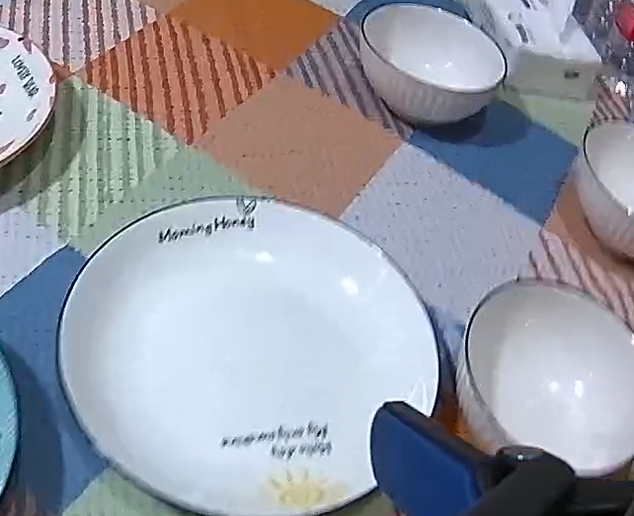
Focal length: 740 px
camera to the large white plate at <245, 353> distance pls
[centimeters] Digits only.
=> 40.4
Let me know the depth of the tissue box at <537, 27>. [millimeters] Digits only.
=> 630
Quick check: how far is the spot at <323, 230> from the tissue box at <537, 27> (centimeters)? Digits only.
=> 33.1
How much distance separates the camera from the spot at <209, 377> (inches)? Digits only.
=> 15.3
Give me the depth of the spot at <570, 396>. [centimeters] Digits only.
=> 42.2
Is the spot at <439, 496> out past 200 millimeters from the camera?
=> no
